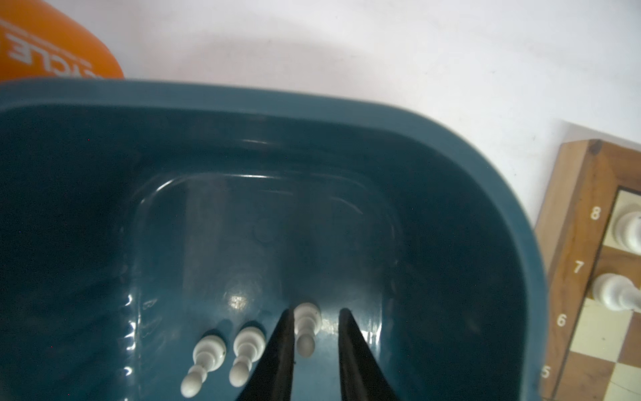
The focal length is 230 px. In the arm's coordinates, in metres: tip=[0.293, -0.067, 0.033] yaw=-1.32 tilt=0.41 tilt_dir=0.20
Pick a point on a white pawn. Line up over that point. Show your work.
White pawn: at (250, 339)
Where the gripper would land: (314, 296)
Offset right in the picture ~ -0.033 m
Offset up in the picture ~ -0.018 m
Picture right, in the arm's axes = (cos(yaw), sin(yaw)) = (cos(-1.32), sin(-1.32)) = (0.248, -0.969)
Picture up, in the arm's axes = (-sin(yaw), cos(yaw)) = (0.969, 0.248)
Move = offset right * picture right + offset up * picture up = -0.033 * (0.248, -0.969) + (-0.018) * (0.969, 0.248) = (-0.026, 0.028) m
Target = tip + move = (0.293, -0.067) + (-0.026, 0.028) = (0.267, -0.039) m
Length of the move = sqrt((-0.026)**2 + 0.028**2) = 0.038 m
Already lined up (within 0.02 m)? 0.038 >= 0.02, so no
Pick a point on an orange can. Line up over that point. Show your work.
Orange can: at (52, 59)
Where the gripper would land: (314, 296)
Offset right in the picture ~ -0.087 m
Offset up in the picture ~ 0.093 m
Picture right, in the arm's axes = (cos(yaw), sin(yaw)) = (cos(-1.32), sin(-1.32)) = (0.248, -0.969)
Picture up, in the arm's axes = (-sin(yaw), cos(yaw)) = (0.969, 0.248)
Move = offset right * picture right + offset up * picture up = -0.087 * (0.248, -0.969) + 0.093 * (0.969, 0.248) = (0.069, 0.107) m
Target = tip + move = (0.293, -0.067) + (0.069, 0.107) = (0.362, 0.040) m
Length of the move = sqrt(0.069**2 + 0.107**2) = 0.127 m
Already lined up (within 0.02 m)? 0.127 >= 0.02, so no
